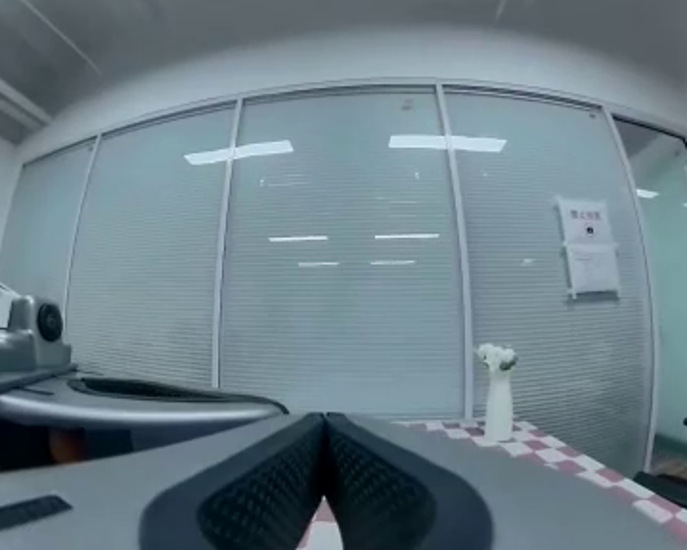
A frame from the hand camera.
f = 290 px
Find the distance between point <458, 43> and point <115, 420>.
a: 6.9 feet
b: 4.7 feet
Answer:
a
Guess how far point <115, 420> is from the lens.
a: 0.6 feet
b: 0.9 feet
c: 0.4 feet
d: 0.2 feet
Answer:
d
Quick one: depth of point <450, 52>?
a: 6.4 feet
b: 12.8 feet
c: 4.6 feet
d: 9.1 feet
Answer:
c
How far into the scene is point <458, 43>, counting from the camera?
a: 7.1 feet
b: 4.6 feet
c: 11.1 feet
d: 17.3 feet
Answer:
b
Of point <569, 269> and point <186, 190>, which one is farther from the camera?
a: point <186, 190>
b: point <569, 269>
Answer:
a
